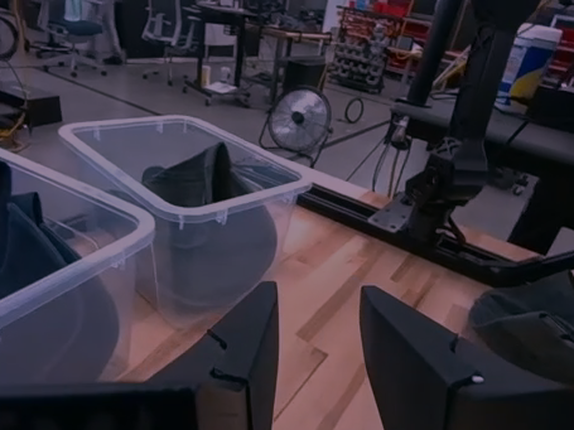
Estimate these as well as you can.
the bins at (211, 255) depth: 41.1 cm
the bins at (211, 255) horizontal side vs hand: Left
